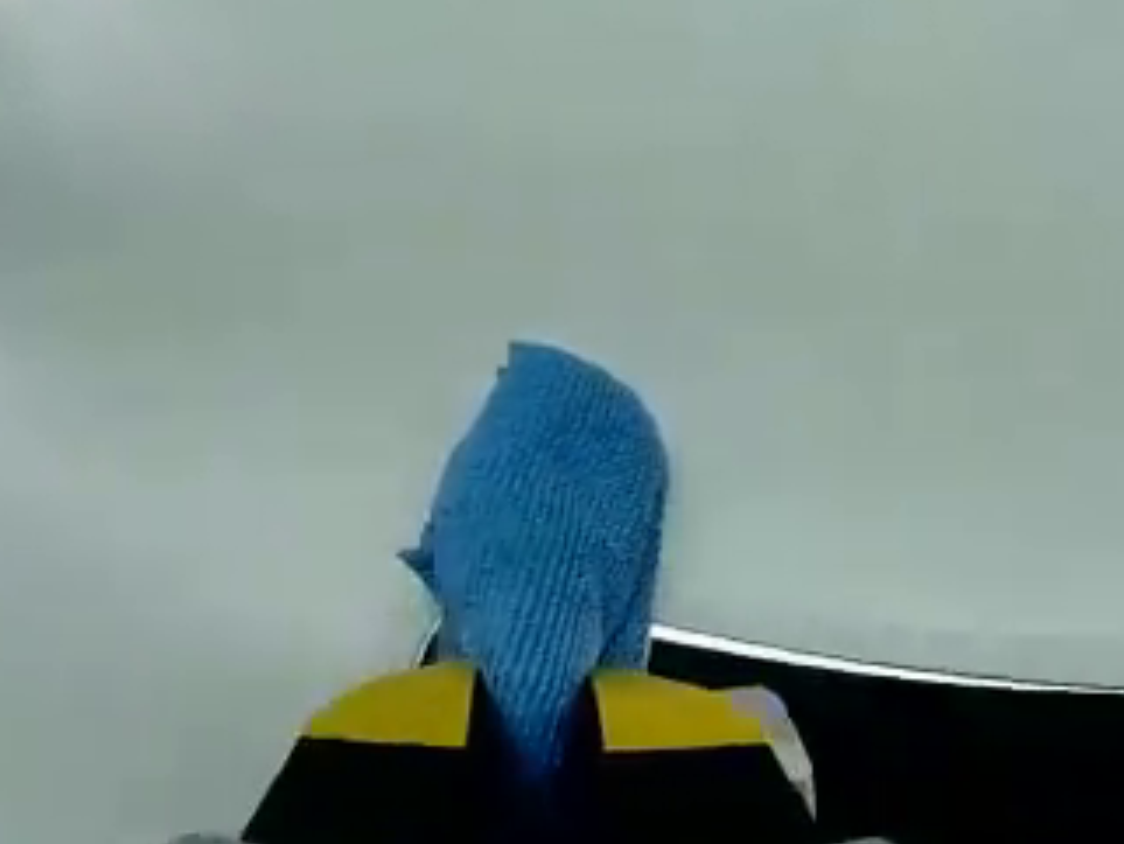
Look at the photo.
[request] Judging by the image, how wide do you think the blue cleaning cloth seen at column 540, row 537 is?
[reply] ~3.9 centimeters
[request] How far from the camera would you say the blue cleaning cloth seen at column 540, row 537 is?
[reply] ~10.2 centimeters
